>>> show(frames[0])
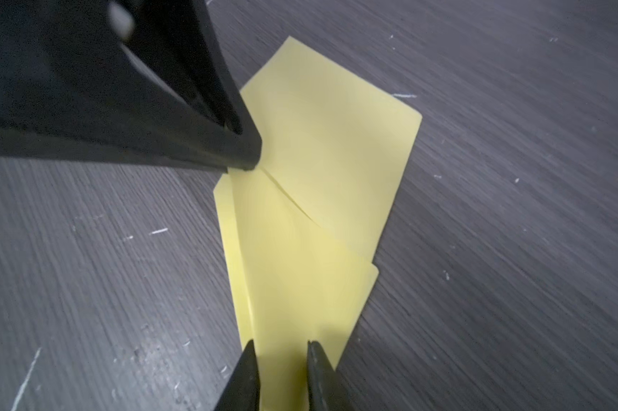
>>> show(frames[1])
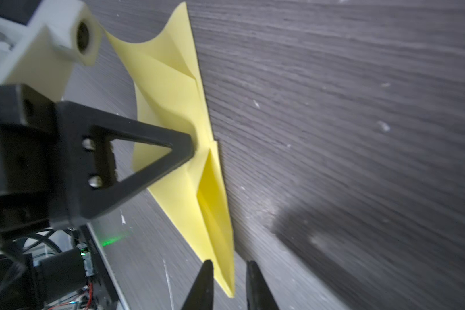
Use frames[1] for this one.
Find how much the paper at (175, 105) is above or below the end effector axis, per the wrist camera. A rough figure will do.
up 55 mm
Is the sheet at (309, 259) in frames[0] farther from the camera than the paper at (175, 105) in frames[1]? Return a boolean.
false
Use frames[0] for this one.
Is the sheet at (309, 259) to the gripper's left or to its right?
right
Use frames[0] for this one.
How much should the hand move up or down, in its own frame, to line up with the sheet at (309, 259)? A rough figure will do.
up 14 mm
